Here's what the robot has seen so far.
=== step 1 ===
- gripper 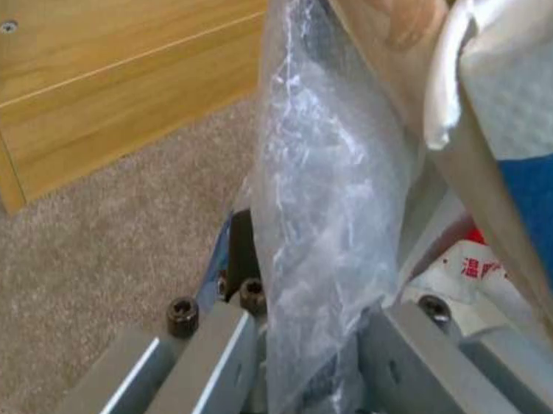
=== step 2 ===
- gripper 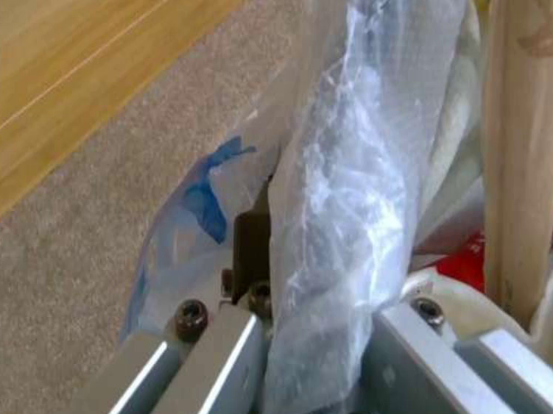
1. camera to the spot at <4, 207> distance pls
38.5 centimeters.
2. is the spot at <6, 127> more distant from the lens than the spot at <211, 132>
No.
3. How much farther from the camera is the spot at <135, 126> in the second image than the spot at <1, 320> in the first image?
19.5 centimeters.
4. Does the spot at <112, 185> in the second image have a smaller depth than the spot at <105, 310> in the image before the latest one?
No.
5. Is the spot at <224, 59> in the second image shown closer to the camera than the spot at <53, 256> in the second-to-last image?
No.
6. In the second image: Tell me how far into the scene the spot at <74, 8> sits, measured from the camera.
40.5 centimeters.
